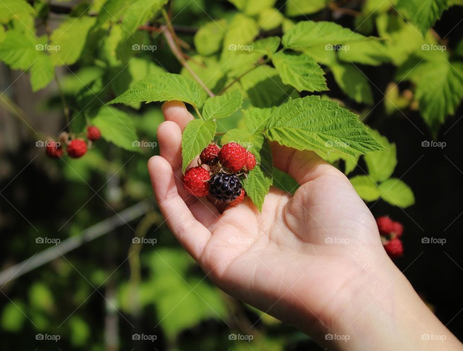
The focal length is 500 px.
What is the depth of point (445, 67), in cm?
24.9
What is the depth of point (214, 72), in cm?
24.4
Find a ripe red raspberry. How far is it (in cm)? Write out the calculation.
Pixel: (197, 181)
Edge pixels: (194, 167), (199, 197)
Apparent span = sqrt((199 - 194)**2 + (197 - 167)**2) = 30 px
Real span ~ 1.3 cm
Depth = focal length * real span / apparent span = 500 * 1.3 / 30 = 21.7 cm
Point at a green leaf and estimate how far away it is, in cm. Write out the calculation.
Pixel: (319, 128)
Edge pixels: (270, 117), (383, 147)
Apparent span = sqrt((383 - 270)**2 + (147 - 117)**2) = 117 px
Real span ~ 4.7 cm
Depth = focal length * real span / apparent span = 500 * 4.7 / 117 = 20.1 cm
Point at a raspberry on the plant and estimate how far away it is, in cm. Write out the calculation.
Pixel: (224, 187)
Edge pixels: (209, 183), (240, 189)
Apparent span = sqrt((240 - 209)**2 + (189 - 183)**2) = 32 px
Real span ~ 1.3 cm
Depth = focal length * real span / apparent span = 500 * 1.3 / 32 = 20.3 cm
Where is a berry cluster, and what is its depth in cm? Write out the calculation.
Pixel: (221, 173)
Edge pixels: (188, 191), (251, 154)
Apparent span = sqrt((251 - 188)**2 + (191 - 154)**2) = 73 px
Real span ~ 3.0 cm
Depth = focal length * real span / apparent span = 500 * 3.0 / 73 = 20.5 cm
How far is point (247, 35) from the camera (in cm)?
25.4
